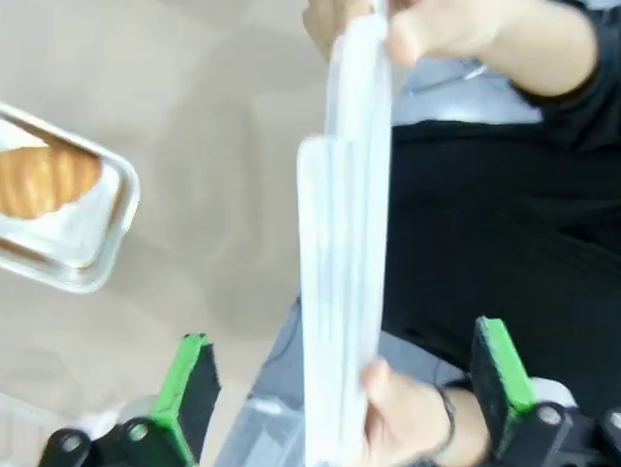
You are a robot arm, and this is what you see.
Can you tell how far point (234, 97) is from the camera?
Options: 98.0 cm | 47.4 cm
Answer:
47.4 cm
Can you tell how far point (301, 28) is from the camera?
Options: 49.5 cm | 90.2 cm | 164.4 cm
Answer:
49.5 cm
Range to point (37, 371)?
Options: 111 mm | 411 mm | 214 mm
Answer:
411 mm
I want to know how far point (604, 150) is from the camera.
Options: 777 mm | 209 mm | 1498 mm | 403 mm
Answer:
403 mm
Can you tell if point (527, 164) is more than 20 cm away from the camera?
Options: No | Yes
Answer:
Yes
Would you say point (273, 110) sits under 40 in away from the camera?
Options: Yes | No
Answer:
Yes
